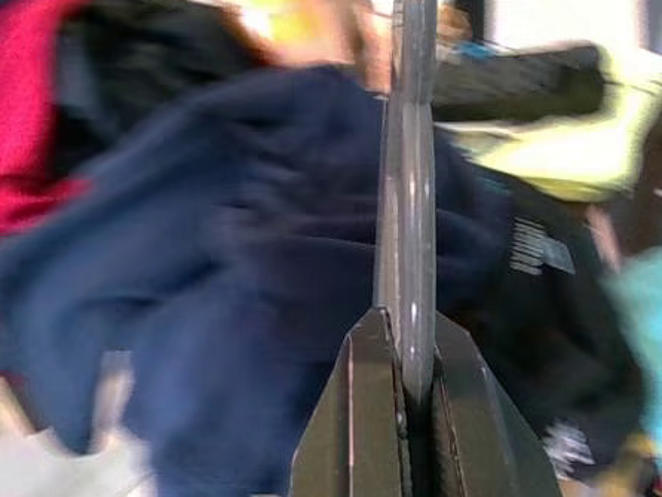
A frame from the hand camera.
### How far away does the point at <612, 79> sit from the point where this was shot (millimeters)?
about 756 mm

### From where this photo was taken, how far away is the point at <440, 343> (millimeters)?
about 86 mm

### Depth estimate for the point at <444, 352>, please. (Unit: millimeters)
about 85 mm

### Checking: how far is the point at <527, 454> from my camera right now (millimeters)?
about 71 mm

